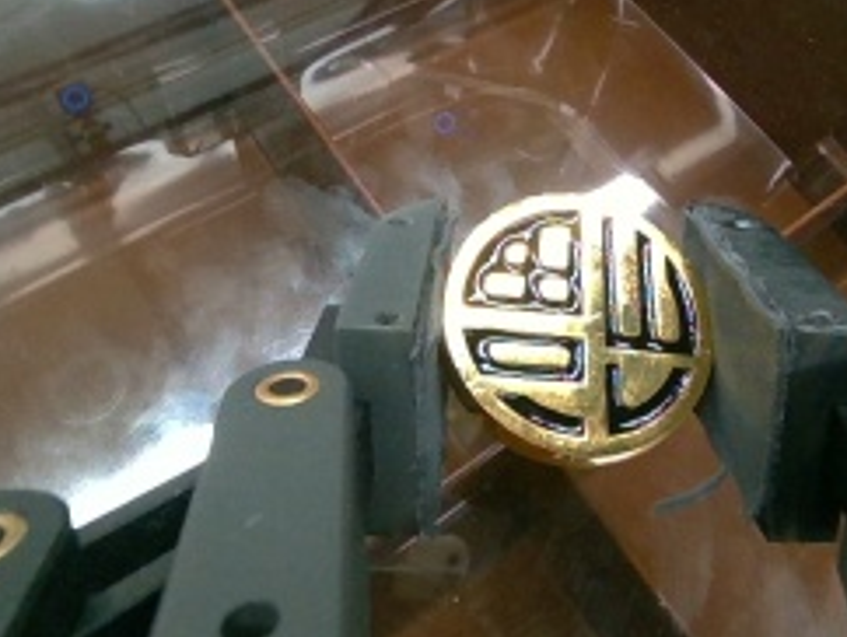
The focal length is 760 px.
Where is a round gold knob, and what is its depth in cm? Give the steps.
Position in the image: (575, 330)
Edges: (489, 414), (668, 236)
Size in the image = √((668 − 489)² + (414 − 236)²) = 252 px
Actual size ≈ 3.2 cm
Depth = focal length × actual size / size in the image = 760 × 3.2 / 252 = 9.7 cm
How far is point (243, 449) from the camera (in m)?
0.063
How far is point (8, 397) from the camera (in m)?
0.168
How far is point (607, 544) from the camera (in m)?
0.172
